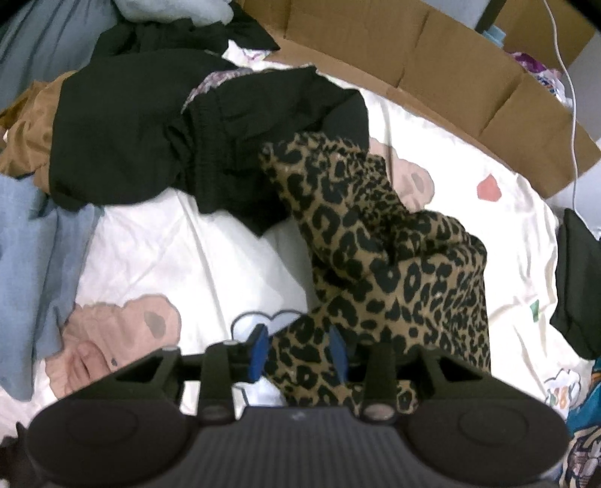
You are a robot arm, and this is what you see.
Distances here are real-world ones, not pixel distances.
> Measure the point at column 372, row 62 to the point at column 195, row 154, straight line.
44.0 centimetres
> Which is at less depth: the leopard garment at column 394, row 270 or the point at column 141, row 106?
The leopard garment at column 394, row 270
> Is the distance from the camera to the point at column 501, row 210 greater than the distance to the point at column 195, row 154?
Yes
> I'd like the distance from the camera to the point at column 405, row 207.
36.5 centimetres
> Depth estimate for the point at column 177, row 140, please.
31.1 centimetres
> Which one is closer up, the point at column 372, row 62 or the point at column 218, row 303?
The point at column 218, row 303
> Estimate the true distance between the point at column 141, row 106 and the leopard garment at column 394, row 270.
36.1 centimetres
